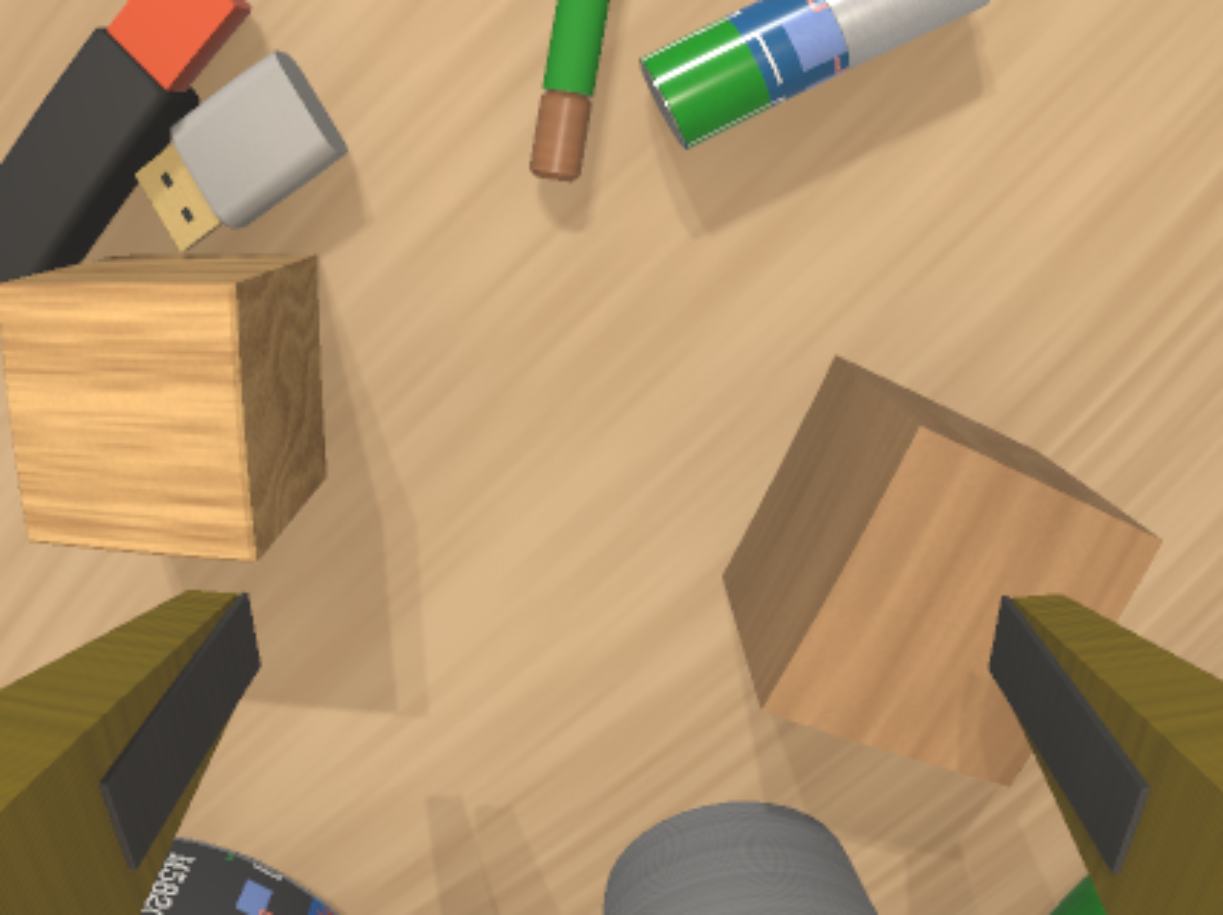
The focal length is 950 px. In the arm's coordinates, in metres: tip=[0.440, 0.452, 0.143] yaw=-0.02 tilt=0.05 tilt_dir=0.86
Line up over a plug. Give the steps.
Plug: pixel (240, 151)
Going straight down, the gripper lands at: (615, 480)
Gap right in the image ≈ -0.053 m
Gap up in the image ≈ 0.052 m
Image right, in the arm's axes = (cos(yaw), sin(yaw)) = (cos(-0.02), sin(-0.02)) = (1.000, -0.020)
Image up, in the arm's axes = (-sin(yaw), cos(yaw)) = (0.020, 1.000)
Move = gap right * image right + gap up * image up = -0.053 * (1.000, -0.020) + 0.052 * (0.020, 1.000) = (-0.052, 0.053) m
Target = tip + move = (0.440, 0.452) + (-0.052, 0.053) = (0.388, 0.505) m
Length of the move = sqrt((-0.052)^2 + 0.053^2) = 0.074 m
Lined up to begin with (within 0.02 m)? 0.074 >= 0.02, so no
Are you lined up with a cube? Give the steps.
Cube: pixel (165, 401)
Going straight down, the gripper lands at: (615, 480)
Gap right in the image ≈ -0.054 m
Gap up in the image ≈ 0.022 m
Image right, in the arm's axes = (cos(yaw), sin(yaw)) = (cos(-0.02), sin(-0.02)) = (1.000, -0.020)
Image up, in the arm's axes = (-sin(yaw), cos(yaw)) = (0.020, 1.000)
Move = gap right * image right + gap up * image up = -0.054 * (1.000, -0.020) + 0.022 * (0.020, 1.000) = (-0.054, 0.023) m
Target = tip + move = (0.440, 0.452) + (-0.054, 0.023) = (0.386, 0.475) m
Length of the move = sqrt((-0.054)^2 + 0.023^2) = 0.059 m
Lined up (within 0.02 m)? 0.059 >= 0.02, so no
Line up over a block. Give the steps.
Block: pixel (913, 571)
Going straight down, the gripper lands at: (615, 480)
Gap right in the image ≈ 0.035 m
Gap up in the image ≈ 0.002 m
Image right, in the arm's axes = (cos(yaw), sin(yaw)) = (cos(-0.02), sin(-0.02)) = (1.000, -0.020)
Image up, in the arm's axes = (-sin(yaw), cos(yaw)) = (0.020, 1.000)
Move = gap right * image right + gap up * image up = 0.035 * (1.000, -0.020) + 0.002 * (0.020, 1.000) = (0.035, 0.001) m
Target = tip + move = (0.440, 0.452) + (0.035, 0.001) = (0.475, 0.453) m
Length of the move = sqrt(0.035^2 + 0.001^2) = 0.035 m
Lined up to begin with (within 0.02 m)? 0.035 >= 0.02, so no
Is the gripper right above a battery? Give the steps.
Battery: pixel (815, 30)
Going straight down, the gripper lands at: (615, 480)
Gap right in the image ≈ 0.026 m
Gap up in the image ≈ 0.067 m
Image right, in the arm's axes = (cos(yaw), sin(yaw)) = (cos(-0.02), sin(-0.02)) = (1.000, -0.020)
Image up, in the arm's axes = (-sin(yaw), cos(yaw)) = (0.020, 1.000)
Move = gap right * image right + gap up * image up = 0.026 * (1.000, -0.020) + 0.067 * (0.020, 1.000) = (0.027, 0.066) m
Target = tip + move = (0.440, 0.452) + (0.027, 0.066) = (0.467, 0.518) m
Length of the move = sqrt(0.027^2 + 0.066^2) = 0.071 m
Lined up (within 0.02 m)? 0.071 >= 0.02, so no
